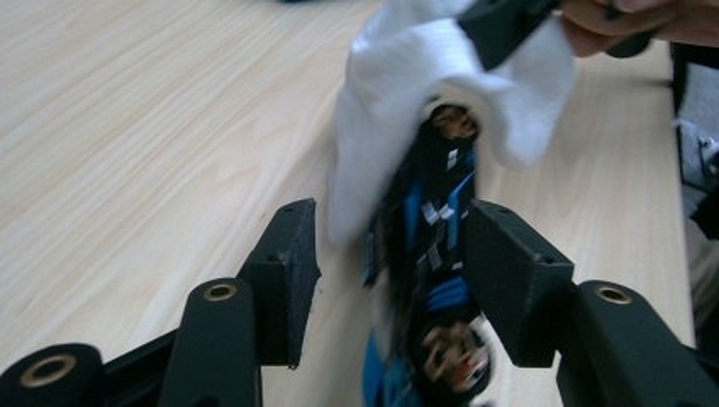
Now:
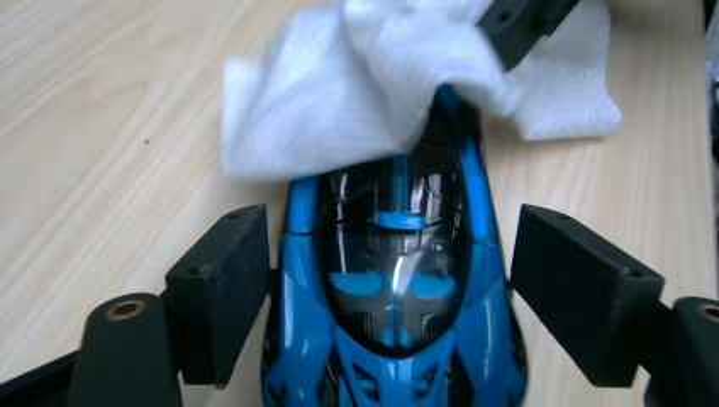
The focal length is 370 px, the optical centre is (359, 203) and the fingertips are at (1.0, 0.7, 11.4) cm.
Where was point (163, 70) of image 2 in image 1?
[269, 158]
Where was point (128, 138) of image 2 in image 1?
[248, 212]
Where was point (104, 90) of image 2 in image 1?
[228, 173]
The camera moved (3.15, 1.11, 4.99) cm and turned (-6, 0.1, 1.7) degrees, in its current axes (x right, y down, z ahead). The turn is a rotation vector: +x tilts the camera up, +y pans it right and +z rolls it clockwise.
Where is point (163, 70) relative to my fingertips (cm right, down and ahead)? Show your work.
In image 1: (269, 158)
Lens distortion: small
Corrected for the turn = (269, 158) rotated by (6, -0.1, -1.7) degrees = (265, 121)
Parallax in x = 265 - 163 = 102 px
Pixels from centre = 265 - 359 = -94 px
Depth = (focal length * move right - pixels from centre * move ahead) / parallax = (370 * 3.15 - (-94) * 4.99) / 102 = (1165.5 - (-469.06)) / 102 = 1634.56 / 102 = 16.0 cm
Right of the camera = (x - centre x) * depth / focal length = (163 - 359) * 16.0 / 370 = -8.5 cm
Down from the camera = (y - centre y) * depth / focal length = (70 - 203) * 16.0 / 370 = -5.8 cm
From the fingertips = (right, down, depth) - fingertips = (-8.5, -5.8, 16.0) - (1.0, 0.7, 11.4) = (-9.5, -6.5, 4.6) cm
Between the fingers? no
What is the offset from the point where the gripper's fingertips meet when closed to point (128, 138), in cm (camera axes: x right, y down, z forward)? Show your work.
In image 1: (248, 212)
Lens distortion: small
Corrected for the turn = (248, 212) rotated by (6, -0.1, -1.7) degrees = (247, 177)
Parallax in x = 247 - 128 = 119 px
Pixels from centre = 247 - 359 = -112 px
Depth = (focal length * move right - pixels from centre * move ahead) / parallax = (370 * 3.15 - (-112) * 4.99) / 119 = (1165.5 - (-558.88)) / 119 = 1724.38 / 119 = 14.5 cm
Right of the camera: about -9.2 cm
Down from the camera: about -2.6 cm
From the fingertips = (right, down, depth) - fingertips = (-9.2, -2.6, 14.5) - (1.0, 0.7, 11.4) = (-10.2, -3.3, 3.1) cm
Between the fingers? no
